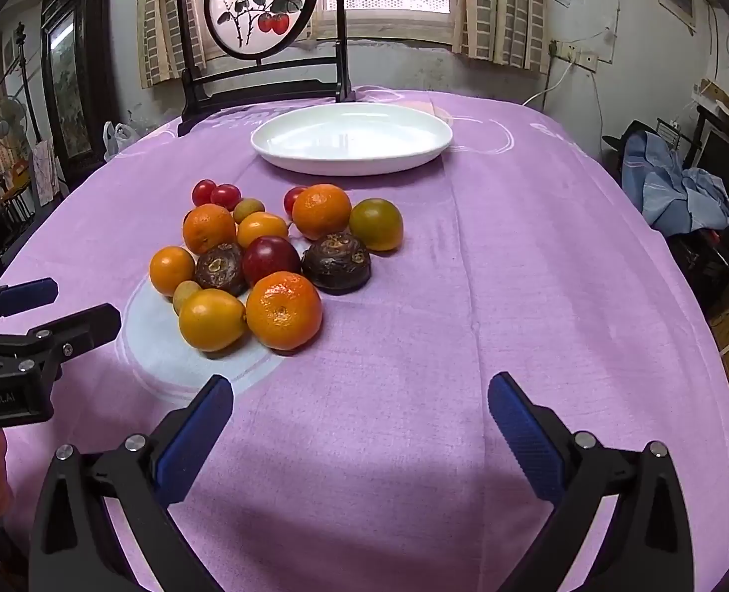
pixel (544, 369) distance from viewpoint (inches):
6.0
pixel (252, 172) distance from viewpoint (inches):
12.7
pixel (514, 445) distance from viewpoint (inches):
3.4
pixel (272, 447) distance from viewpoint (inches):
5.2
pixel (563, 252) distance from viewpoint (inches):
8.6
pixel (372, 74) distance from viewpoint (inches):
36.5
